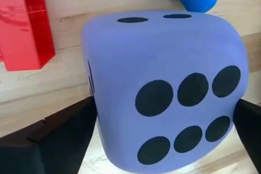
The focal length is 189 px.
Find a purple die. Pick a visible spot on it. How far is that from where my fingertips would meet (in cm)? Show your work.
Where the fingertips would meet: pixel (165, 104), depth ≈ 10.9 cm
Purple die: pixel (164, 106), depth ≈ 8.4 cm
Ahead = object depth - fingertip depth = 8.4 - 10.9 = -2.5 cm
Right of the fingertips ≈ -0.3 cm
Down from the fingertips ≈ -0.3 cm
Distance = √(ahead² + right² + down²) = √((-2.5)² + (-0.3)² + (-0.3)²) = 2.5 cm
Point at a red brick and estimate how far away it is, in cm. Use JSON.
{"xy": [11, 20], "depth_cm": 9.8}
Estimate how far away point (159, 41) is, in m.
0.079
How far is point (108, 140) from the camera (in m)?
0.087
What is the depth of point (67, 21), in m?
0.137
